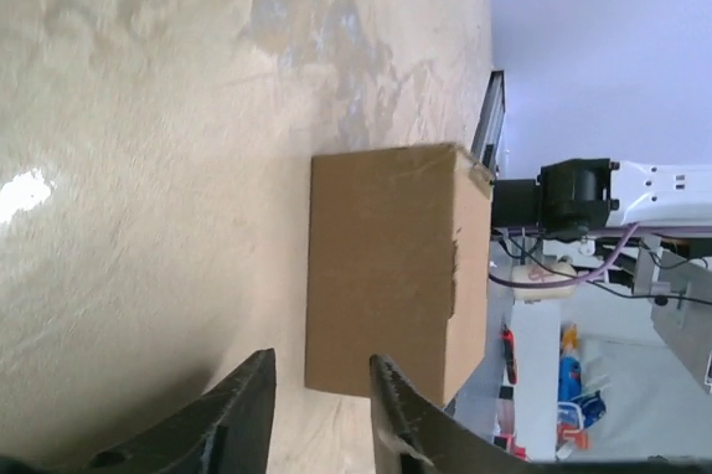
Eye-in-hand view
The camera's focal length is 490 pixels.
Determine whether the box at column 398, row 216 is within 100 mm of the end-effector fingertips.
yep
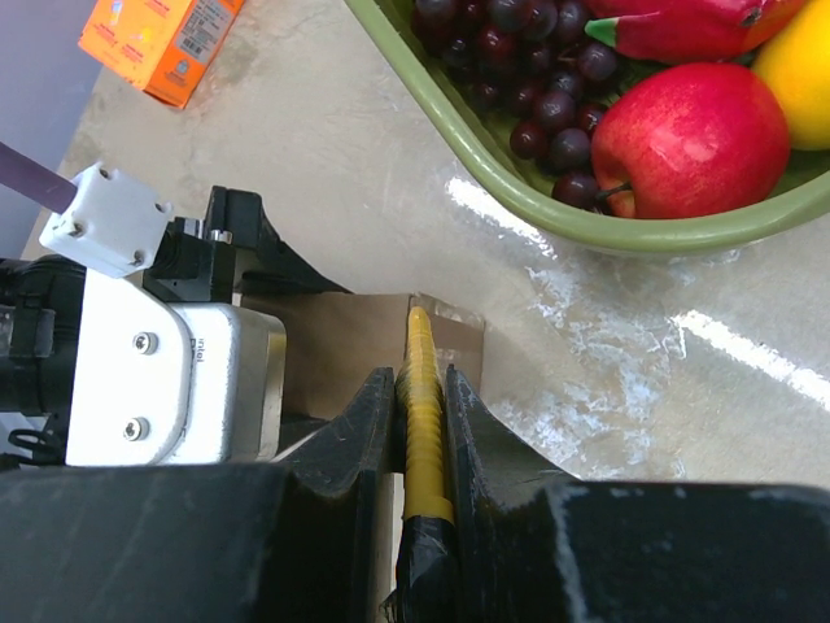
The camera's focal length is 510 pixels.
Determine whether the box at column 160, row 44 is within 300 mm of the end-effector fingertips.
nope
